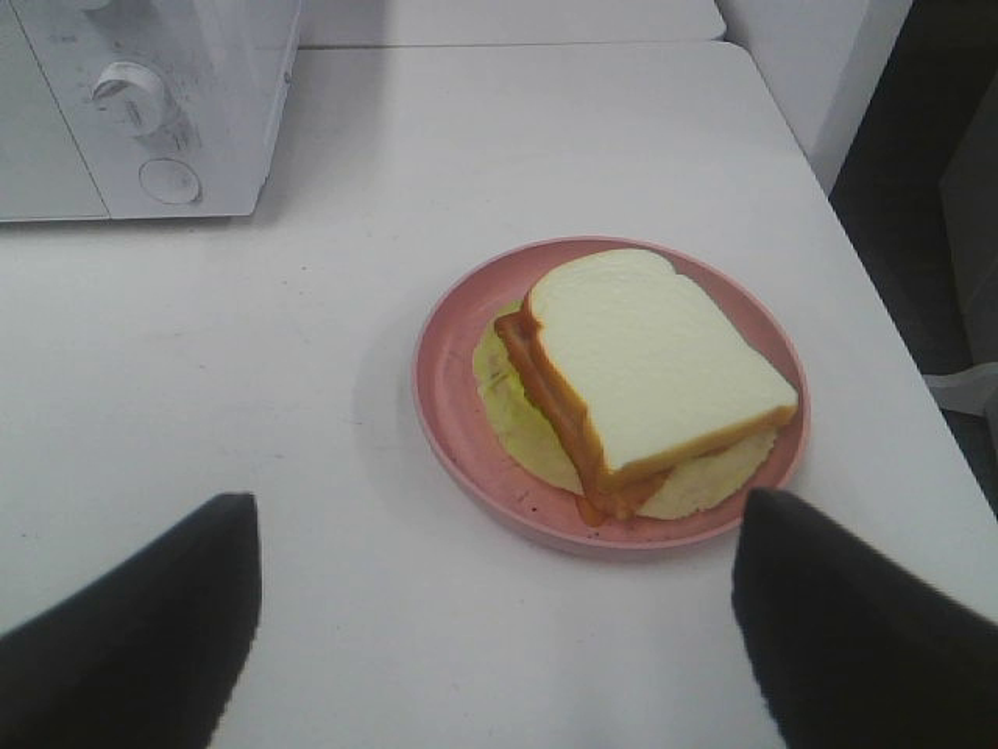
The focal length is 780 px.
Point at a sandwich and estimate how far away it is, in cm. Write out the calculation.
Location: (618, 358)
Edges: (531, 288), (722, 496)
Apparent size = √((722 − 531)² + (496 − 288)²) = 282 px
Physical size ≈ 14.5 cm
Depth = focal length × physical size ÷ apparent size = 780 × 14.5 ÷ 282 = 40.1 cm
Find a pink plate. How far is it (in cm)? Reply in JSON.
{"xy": [538, 511], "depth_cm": 38.9}
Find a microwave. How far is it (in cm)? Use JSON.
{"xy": [141, 105], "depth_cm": 43.2}
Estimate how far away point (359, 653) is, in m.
0.351
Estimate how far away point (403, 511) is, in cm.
39.6
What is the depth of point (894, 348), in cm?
47.4
